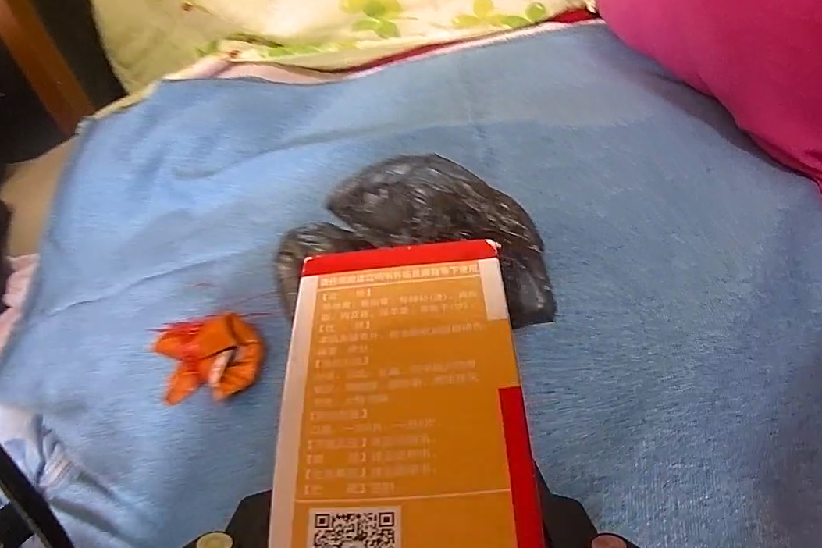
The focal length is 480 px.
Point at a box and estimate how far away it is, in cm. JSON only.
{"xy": [403, 489], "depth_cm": 7.6}
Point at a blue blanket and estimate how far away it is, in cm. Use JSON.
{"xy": [746, 380], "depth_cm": 15.8}
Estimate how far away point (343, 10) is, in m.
0.55
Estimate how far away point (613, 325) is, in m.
0.19
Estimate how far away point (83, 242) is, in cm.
44.8
